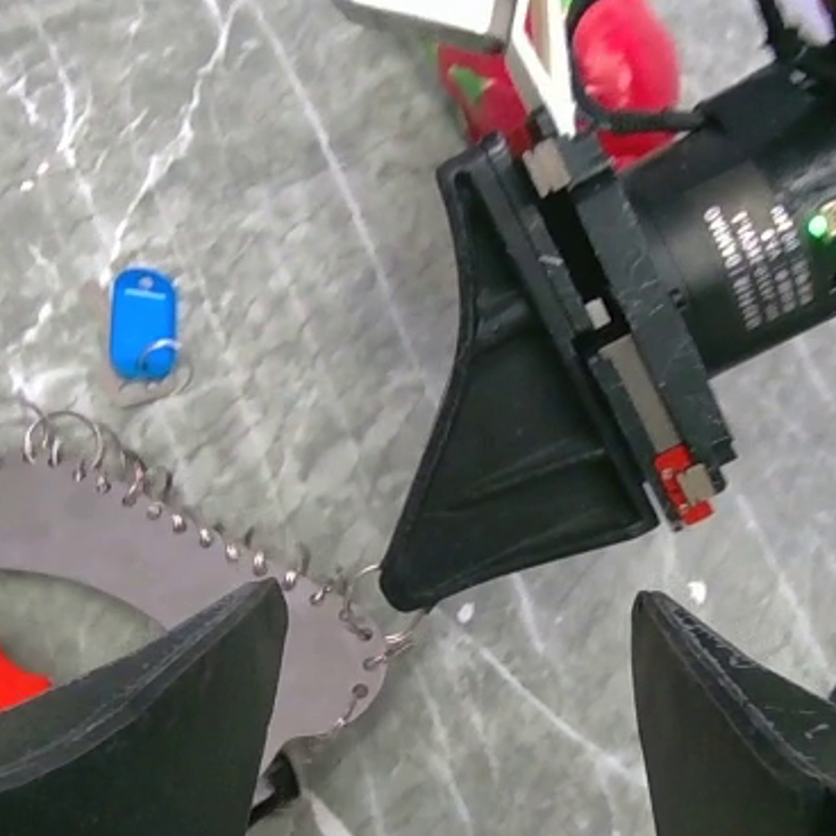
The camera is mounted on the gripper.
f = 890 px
<question>Q: lateral offset of the tiny blue-headed key at (141, 296) from the end effector's fingertips.</question>
<answer>Left: 12.2 centimetres.</answer>
<question>How much more must the gripper move forward for its fingers to be level with the tiny blue-headed key at (141, 296)?</question>
<answer>17.8 centimetres.</answer>
